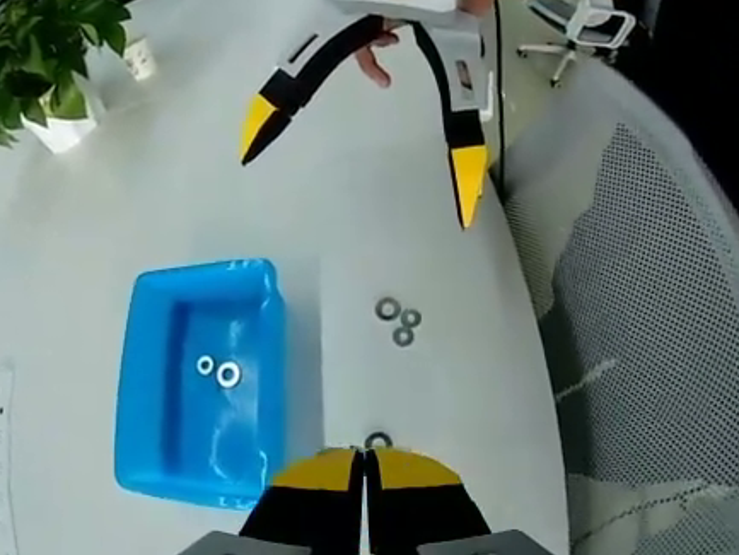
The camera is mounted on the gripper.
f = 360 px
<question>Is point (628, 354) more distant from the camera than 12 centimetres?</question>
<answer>Yes</answer>
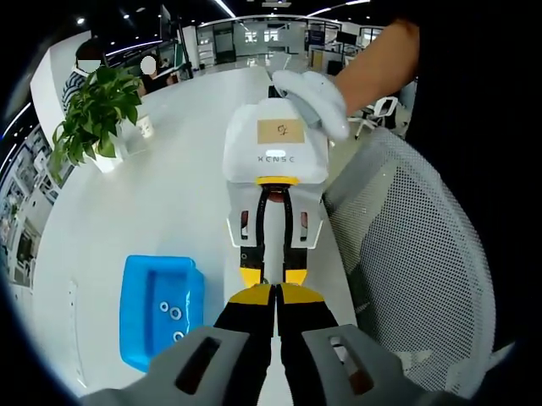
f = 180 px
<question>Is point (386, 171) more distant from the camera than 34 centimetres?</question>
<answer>No</answer>
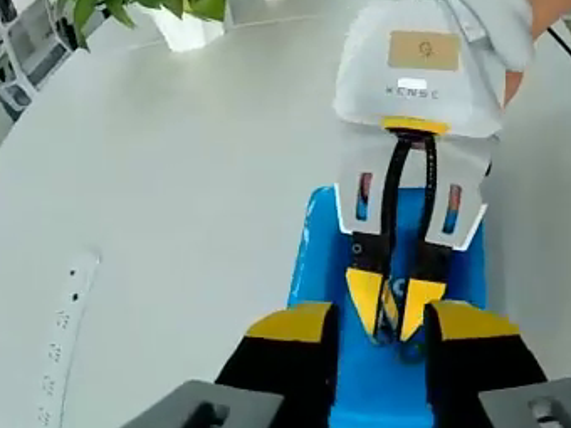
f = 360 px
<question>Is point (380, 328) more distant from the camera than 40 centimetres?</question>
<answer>No</answer>
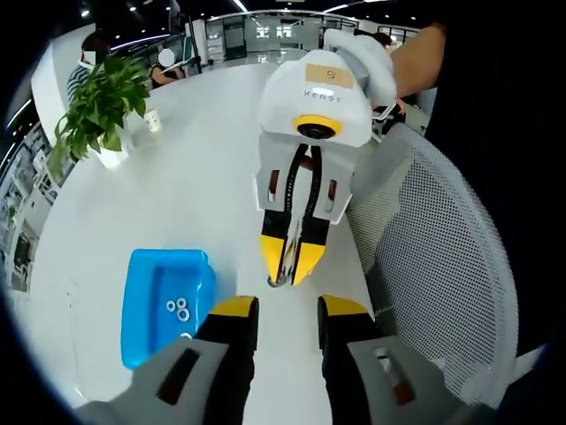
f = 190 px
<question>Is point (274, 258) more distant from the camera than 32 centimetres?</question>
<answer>No</answer>
